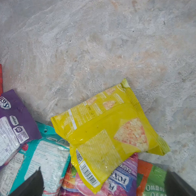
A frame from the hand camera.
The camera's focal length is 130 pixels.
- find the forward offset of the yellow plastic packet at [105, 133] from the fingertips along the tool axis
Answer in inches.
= 2.8
